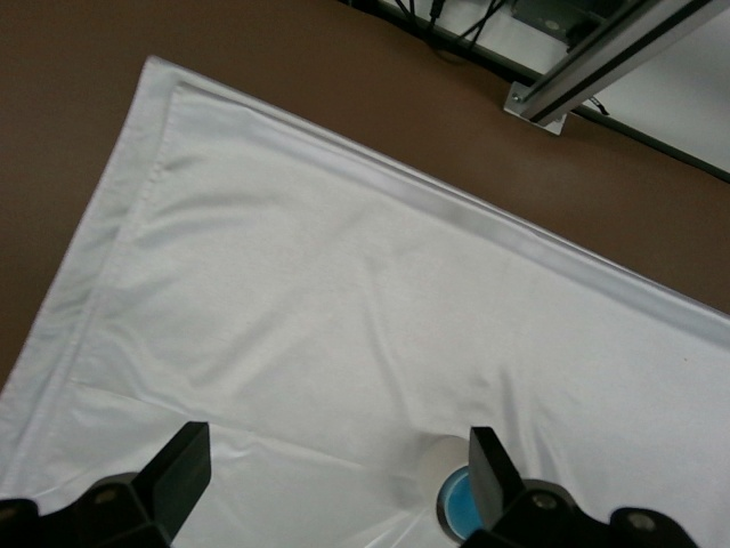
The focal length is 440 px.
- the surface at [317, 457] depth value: 52 centimeters
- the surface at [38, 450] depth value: 48 centimeters
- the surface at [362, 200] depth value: 53 centimeters
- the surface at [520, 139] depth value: 55 centimeters
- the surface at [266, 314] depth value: 51 centimeters
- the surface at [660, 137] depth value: 57 centimeters
